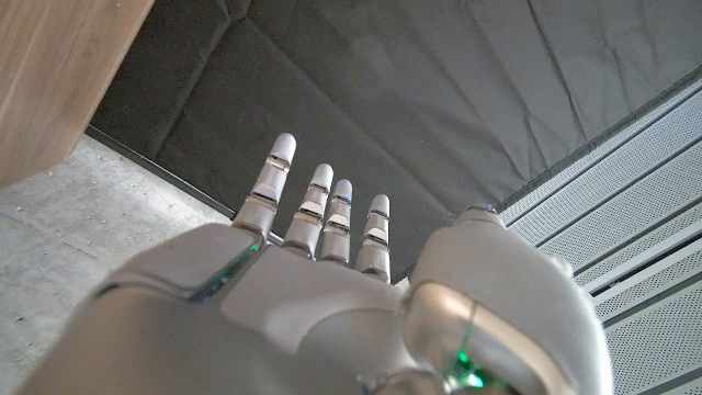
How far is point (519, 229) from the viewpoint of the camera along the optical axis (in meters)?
1.268

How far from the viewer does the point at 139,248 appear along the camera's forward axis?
0.510 metres

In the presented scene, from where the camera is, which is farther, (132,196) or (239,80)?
(132,196)

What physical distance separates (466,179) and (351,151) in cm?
32.3

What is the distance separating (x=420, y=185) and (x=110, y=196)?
722 millimetres

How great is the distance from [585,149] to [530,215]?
0.723 meters

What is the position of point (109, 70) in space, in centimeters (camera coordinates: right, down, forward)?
(-42.8, -21.8, 42.4)

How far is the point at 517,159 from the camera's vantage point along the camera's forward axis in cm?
63.5

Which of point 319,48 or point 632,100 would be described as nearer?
point 319,48

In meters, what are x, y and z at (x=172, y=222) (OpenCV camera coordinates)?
(-0.451, 0.036, 0.601)

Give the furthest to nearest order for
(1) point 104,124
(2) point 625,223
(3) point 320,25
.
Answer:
(2) point 625,223 > (1) point 104,124 > (3) point 320,25

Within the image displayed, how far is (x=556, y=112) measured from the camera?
57.3cm

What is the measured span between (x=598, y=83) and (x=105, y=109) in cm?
106.1

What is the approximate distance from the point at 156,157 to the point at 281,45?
0.380 m

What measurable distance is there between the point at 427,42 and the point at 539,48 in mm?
236

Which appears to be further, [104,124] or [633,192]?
[633,192]

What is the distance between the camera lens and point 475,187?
26.58 inches

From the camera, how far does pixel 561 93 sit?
551 mm

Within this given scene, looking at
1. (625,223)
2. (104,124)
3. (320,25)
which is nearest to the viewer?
(320,25)

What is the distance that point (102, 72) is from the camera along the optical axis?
41.5cm

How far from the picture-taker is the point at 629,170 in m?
1.056

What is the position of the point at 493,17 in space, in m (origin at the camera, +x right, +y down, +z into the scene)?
(0.264, -0.336, 0.468)

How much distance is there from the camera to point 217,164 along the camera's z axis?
0.589 meters
